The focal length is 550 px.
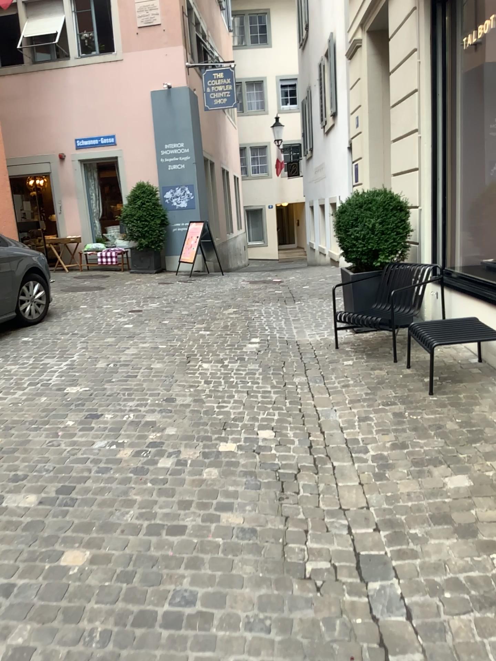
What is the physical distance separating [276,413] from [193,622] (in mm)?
1912

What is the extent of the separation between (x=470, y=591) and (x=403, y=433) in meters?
1.33

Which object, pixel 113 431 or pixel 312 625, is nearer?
pixel 312 625

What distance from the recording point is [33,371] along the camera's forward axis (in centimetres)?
461

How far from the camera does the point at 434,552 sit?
2.28 metres

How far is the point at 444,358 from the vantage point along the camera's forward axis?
4559 millimetres

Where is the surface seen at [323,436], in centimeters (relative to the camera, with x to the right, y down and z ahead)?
(47, 70, 341)

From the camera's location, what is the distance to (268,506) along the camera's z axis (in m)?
2.68

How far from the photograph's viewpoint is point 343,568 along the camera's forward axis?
224cm

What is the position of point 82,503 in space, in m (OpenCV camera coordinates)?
(-0.80, 0.88, 2.69)

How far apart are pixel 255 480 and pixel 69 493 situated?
955mm

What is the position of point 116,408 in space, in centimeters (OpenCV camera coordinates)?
(-92, 60, 386)

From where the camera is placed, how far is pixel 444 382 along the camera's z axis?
408 cm

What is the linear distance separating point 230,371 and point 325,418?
1.17 meters

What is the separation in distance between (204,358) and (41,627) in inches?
123

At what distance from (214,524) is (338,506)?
0.61 m

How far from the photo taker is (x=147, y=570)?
7.26 ft

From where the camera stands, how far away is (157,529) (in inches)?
97.8

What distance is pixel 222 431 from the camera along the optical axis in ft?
11.5
